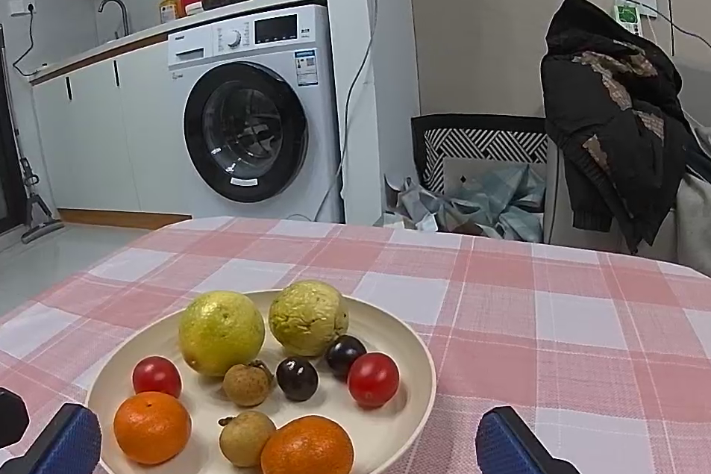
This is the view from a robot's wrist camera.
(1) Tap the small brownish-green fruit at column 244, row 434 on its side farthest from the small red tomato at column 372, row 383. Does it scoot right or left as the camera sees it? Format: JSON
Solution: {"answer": "right"}
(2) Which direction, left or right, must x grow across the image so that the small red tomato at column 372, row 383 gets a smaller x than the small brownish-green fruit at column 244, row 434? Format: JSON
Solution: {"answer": "left"}
